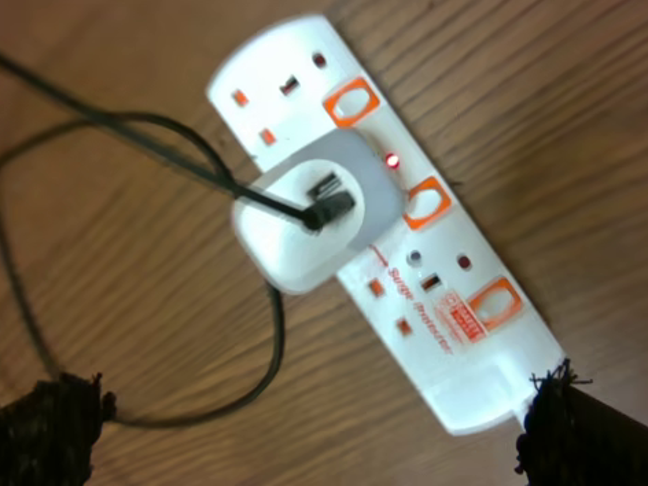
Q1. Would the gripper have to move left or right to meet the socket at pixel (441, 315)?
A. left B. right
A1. B

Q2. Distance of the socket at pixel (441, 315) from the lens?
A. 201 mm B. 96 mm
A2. A

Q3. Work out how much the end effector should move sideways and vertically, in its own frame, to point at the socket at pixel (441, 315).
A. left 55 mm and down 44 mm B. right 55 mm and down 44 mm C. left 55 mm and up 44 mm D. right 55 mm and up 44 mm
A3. B

